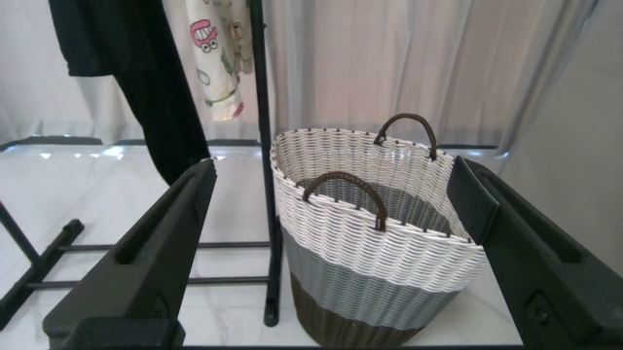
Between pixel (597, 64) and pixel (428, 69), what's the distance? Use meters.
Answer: Around 0.60 meters.
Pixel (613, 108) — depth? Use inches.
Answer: Around 35 inches.
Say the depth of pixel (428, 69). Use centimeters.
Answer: Around 143 centimeters.
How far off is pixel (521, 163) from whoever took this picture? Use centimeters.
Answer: Around 123 centimeters.
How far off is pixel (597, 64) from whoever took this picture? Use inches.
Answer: Around 37 inches.
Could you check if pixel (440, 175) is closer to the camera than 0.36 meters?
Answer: No.
